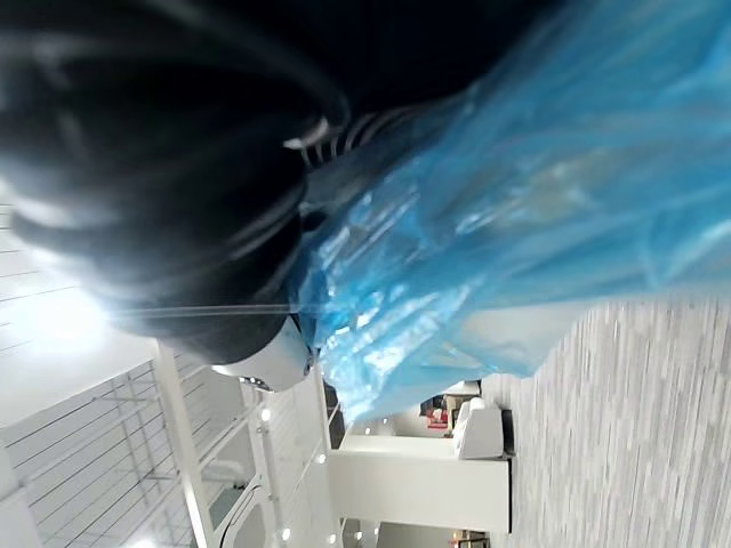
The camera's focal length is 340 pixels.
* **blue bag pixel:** (491,206)
